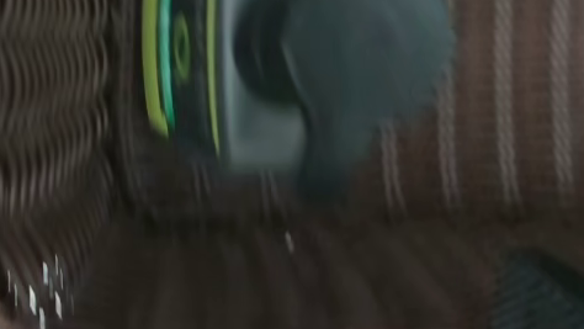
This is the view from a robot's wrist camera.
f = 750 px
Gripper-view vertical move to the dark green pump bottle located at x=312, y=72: up
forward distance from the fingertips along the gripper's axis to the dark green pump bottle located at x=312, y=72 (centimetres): 2.2
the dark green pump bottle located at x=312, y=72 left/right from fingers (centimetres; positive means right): 1.3
